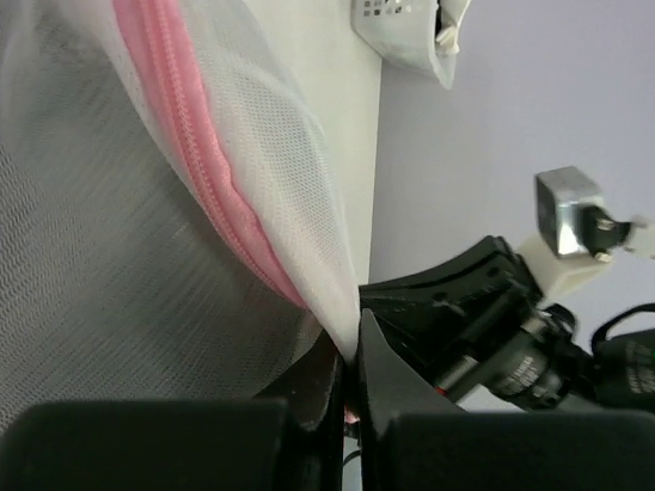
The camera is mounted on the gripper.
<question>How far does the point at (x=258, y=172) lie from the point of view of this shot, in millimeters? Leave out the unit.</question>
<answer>101</answer>
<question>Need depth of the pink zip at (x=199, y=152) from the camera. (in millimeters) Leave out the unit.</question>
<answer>97</answer>
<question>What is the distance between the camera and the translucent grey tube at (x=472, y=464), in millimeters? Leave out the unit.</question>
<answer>Not found</answer>
